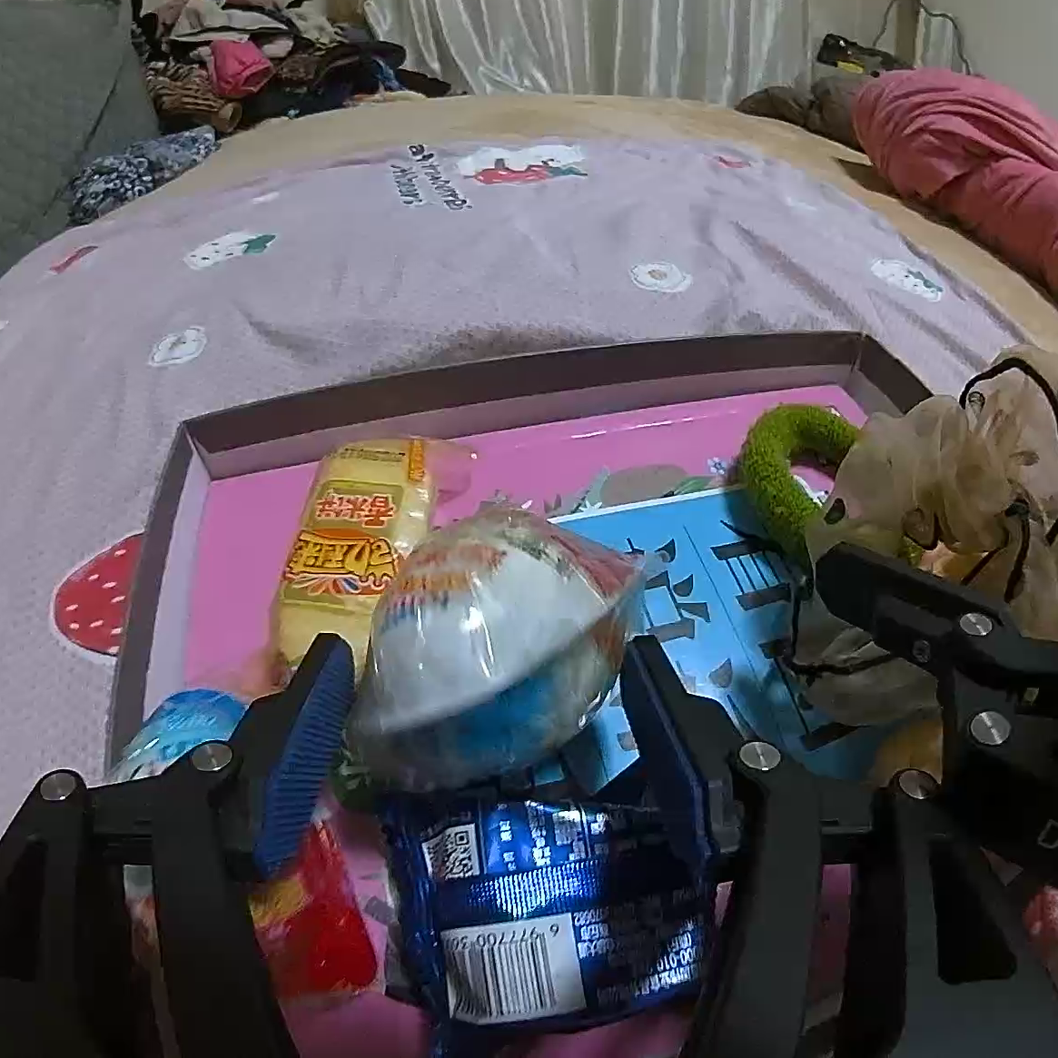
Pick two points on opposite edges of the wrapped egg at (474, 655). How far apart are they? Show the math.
Real span ≈ 4.5 cm
Endpoints: (374, 609), (593, 711)
Span in the image = √((593 − 374)² + (711 − 609)²) = 242 px
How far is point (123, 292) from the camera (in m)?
0.330
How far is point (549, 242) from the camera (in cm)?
32.7
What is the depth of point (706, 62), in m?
1.868
